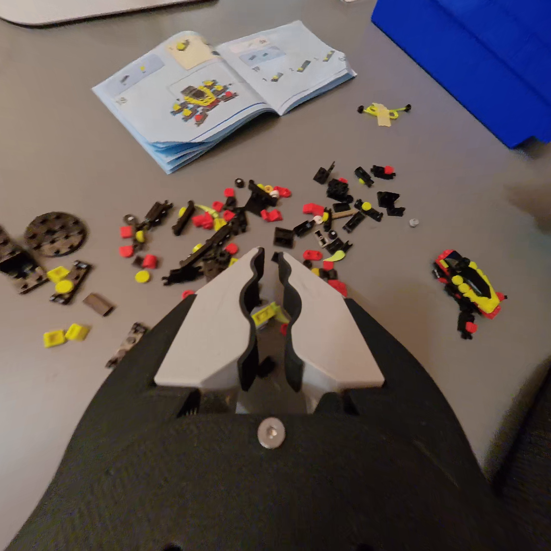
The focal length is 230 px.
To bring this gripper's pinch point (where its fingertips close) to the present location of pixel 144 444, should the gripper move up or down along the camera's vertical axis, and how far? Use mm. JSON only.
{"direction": "down", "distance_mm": 50}

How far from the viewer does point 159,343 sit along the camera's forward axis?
75mm

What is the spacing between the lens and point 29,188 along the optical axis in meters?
0.160

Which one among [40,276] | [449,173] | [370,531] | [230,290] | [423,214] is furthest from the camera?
[449,173]

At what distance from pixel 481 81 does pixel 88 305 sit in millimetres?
472

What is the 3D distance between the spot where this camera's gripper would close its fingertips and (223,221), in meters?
0.058

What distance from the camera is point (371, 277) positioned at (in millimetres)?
199

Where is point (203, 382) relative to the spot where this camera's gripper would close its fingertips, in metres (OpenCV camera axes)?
(-0.020, 0.044, -0.089)

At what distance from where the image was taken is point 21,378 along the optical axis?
0.423ft

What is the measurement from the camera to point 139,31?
0.227 m

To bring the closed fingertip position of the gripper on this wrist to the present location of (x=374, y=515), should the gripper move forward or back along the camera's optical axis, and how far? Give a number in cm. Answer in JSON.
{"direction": "back", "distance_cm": 11.3}

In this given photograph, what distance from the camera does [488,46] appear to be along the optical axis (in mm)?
263

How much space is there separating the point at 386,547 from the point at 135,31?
37.3cm

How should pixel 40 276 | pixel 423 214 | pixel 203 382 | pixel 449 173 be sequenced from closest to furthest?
pixel 203 382 → pixel 40 276 → pixel 423 214 → pixel 449 173

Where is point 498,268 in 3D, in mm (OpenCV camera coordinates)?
(227, -7, 235)

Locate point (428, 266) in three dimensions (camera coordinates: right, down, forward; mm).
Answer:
(144, -9, 216)

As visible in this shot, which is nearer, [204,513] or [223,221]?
[204,513]

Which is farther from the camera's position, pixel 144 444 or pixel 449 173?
pixel 449 173

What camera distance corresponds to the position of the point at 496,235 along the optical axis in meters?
0.249

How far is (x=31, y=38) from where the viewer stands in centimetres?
19.8

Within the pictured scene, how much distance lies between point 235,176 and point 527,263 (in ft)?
1.035

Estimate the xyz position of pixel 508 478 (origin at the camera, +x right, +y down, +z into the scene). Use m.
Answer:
(0.170, 0.148, 0.169)

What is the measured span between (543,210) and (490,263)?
0.134 meters

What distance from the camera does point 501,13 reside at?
24.2 cm

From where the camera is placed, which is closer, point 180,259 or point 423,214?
point 180,259

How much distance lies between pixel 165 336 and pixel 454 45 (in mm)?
444

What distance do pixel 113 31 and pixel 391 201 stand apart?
1.017 ft
